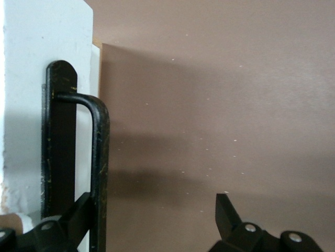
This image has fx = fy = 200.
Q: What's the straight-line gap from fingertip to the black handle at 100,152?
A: 6.8 centimetres.
